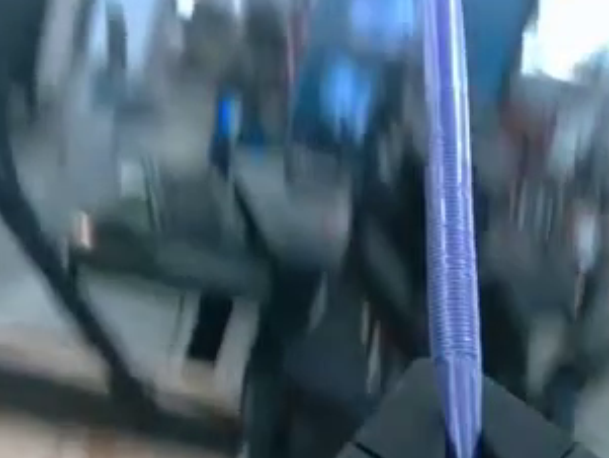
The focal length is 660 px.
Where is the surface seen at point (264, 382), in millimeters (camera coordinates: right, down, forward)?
(-46, 182, 779)

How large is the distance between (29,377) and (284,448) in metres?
0.287

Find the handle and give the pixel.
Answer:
[438,110]

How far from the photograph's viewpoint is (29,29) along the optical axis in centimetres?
60.9

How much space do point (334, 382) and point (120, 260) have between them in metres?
0.508

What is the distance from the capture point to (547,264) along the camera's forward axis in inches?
13.50

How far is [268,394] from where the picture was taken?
2.458 ft

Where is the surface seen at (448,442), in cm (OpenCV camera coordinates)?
(1.8, 2.7, 7.9)

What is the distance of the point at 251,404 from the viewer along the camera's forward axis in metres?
0.749

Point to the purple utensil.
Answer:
(440,345)

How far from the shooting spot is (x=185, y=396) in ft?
2.579

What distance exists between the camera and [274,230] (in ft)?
3.720

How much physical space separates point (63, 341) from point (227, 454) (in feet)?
0.871

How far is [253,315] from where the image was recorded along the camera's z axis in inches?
42.47

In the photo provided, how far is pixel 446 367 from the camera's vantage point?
3.57 inches
